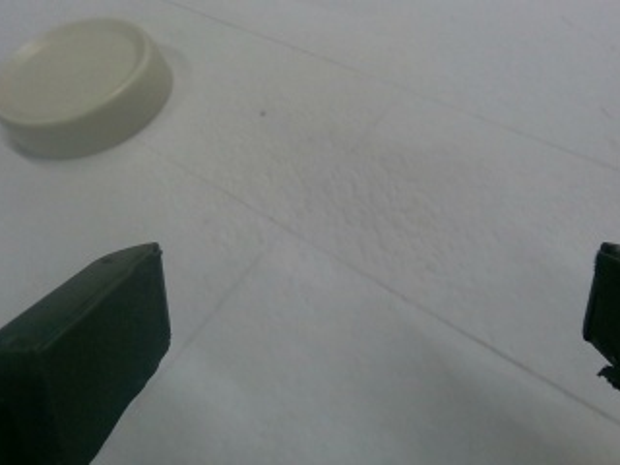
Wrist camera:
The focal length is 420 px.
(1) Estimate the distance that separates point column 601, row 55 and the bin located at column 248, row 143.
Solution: I can't find the bin in this picture.
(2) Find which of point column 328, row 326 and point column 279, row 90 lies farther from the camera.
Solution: point column 279, row 90
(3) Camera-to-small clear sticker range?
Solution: I'd need a view that shows the small clear sticker, and this one doesn't.
